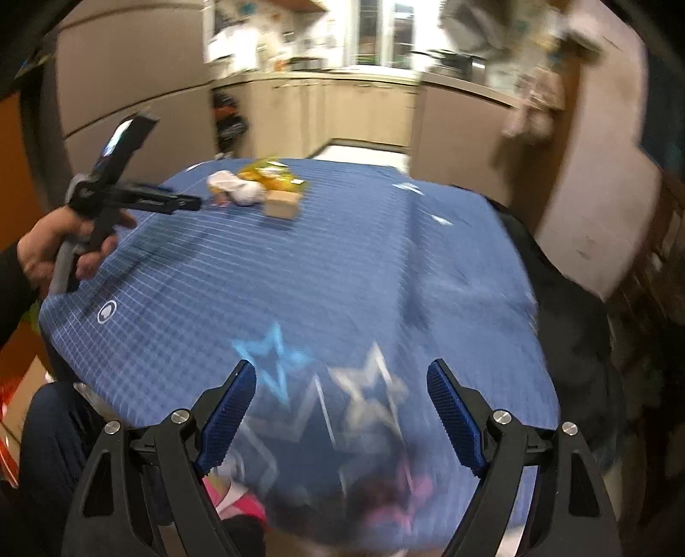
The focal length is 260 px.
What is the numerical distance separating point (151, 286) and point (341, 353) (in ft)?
0.824

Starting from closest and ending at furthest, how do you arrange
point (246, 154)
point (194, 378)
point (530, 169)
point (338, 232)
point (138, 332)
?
point (194, 378), point (138, 332), point (338, 232), point (530, 169), point (246, 154)

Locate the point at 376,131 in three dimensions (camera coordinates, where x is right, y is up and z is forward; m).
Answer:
(0.338, 1.597, 2.262)

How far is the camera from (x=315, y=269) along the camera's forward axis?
0.967 ft

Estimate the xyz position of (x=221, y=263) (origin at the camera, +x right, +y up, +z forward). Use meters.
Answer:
(-0.148, 0.035, 0.297)

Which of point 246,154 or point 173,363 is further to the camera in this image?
point 246,154

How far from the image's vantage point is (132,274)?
0.281m

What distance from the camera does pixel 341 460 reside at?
0.164m

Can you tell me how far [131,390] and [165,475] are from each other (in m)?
0.204

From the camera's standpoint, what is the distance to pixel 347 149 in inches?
91.56

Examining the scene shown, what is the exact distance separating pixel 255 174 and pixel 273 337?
297 mm

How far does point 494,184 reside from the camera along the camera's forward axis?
1010 mm

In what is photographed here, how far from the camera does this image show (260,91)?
103.6 centimetres

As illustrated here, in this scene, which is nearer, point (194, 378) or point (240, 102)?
point (194, 378)

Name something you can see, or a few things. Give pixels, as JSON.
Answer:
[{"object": "dark chair", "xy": [570, 300]}]

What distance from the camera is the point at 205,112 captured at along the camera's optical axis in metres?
0.688

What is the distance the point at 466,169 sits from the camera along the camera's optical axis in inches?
39.66

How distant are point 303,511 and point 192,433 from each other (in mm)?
137
